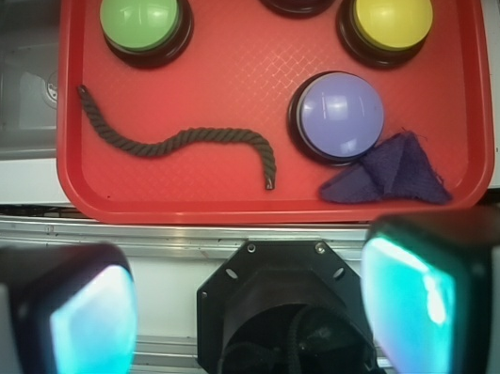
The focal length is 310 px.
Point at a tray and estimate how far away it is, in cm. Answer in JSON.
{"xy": [243, 66], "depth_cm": 30.5}
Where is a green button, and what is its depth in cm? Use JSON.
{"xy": [138, 7], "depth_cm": 27.2}
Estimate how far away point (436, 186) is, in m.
0.286
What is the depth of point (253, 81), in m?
0.304
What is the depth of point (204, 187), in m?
0.298
